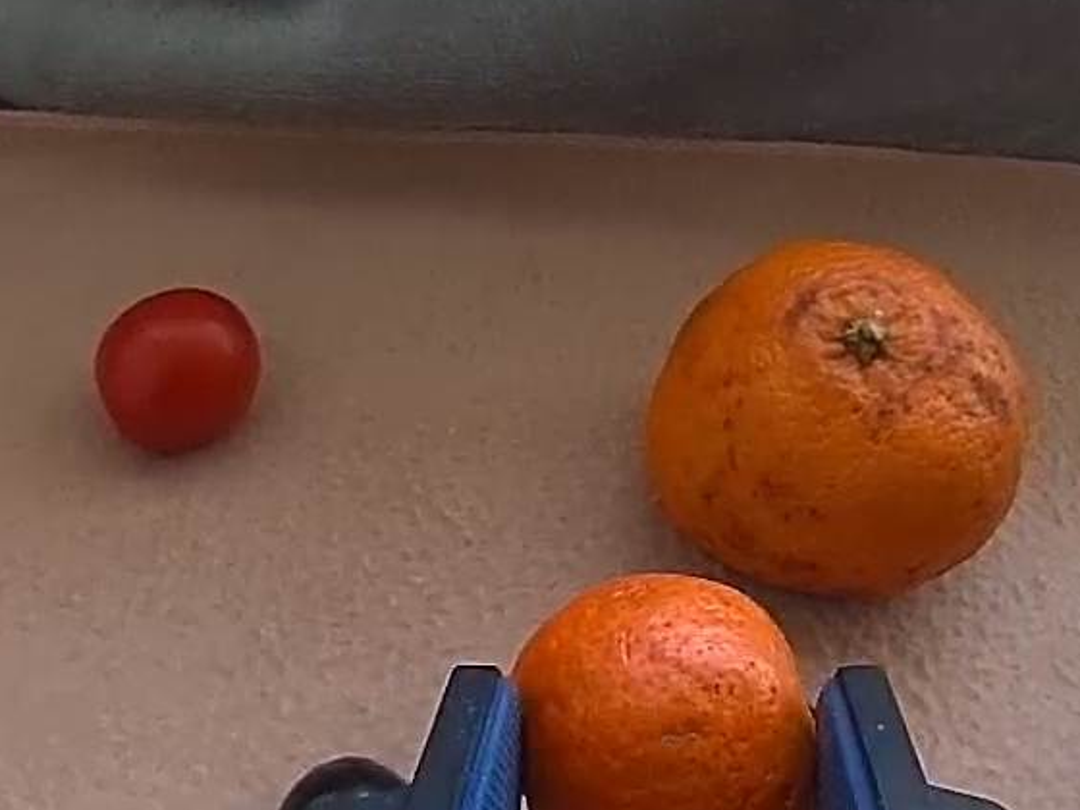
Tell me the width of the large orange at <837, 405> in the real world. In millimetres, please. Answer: 69
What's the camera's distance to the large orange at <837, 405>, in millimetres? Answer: 201
